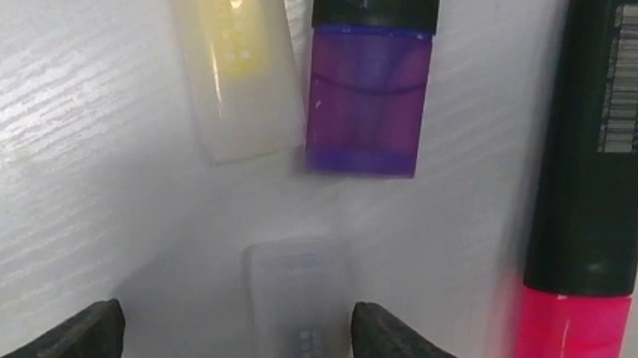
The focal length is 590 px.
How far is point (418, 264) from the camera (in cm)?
15.2
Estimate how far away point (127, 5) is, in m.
0.130
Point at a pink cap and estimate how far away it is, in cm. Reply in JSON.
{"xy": [571, 337], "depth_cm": 14.3}
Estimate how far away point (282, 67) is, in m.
0.126
